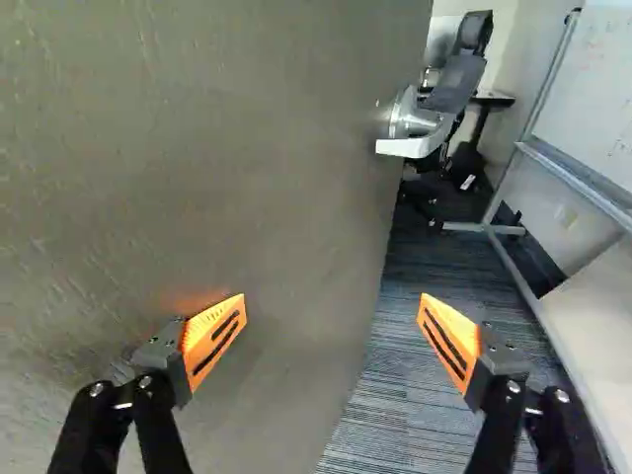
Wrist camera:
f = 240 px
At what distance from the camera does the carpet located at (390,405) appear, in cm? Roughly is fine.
94

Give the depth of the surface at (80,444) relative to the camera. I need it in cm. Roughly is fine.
8

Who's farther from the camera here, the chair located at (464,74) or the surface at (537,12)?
surface at (537,12)

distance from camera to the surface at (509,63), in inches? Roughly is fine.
79

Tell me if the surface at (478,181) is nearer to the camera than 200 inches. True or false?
True.

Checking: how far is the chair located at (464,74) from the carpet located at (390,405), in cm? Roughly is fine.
183

